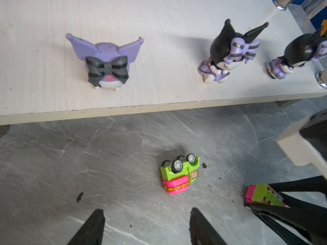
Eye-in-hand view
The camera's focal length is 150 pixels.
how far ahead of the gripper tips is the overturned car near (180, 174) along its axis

Something like 7.8 centimeters.

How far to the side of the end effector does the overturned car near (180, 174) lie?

Close to 4.2 centimeters right.

